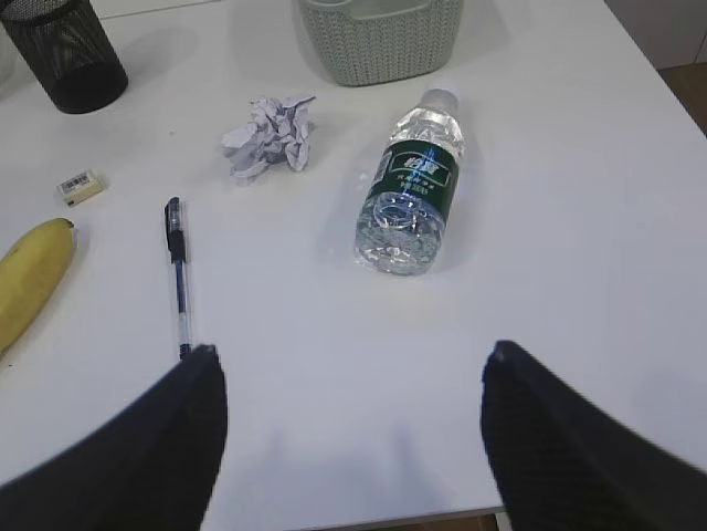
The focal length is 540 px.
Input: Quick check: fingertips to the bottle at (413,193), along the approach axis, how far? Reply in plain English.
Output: Close to 245 mm.
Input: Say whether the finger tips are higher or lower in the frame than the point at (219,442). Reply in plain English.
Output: The finger tips are higher in the frame.
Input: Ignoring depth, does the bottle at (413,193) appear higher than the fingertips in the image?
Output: Yes.
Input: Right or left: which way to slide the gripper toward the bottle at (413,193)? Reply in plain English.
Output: Confirmed: right.
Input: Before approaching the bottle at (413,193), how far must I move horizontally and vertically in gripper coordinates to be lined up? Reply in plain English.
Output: The gripper should go 47 mm to the right and 46 mm down.
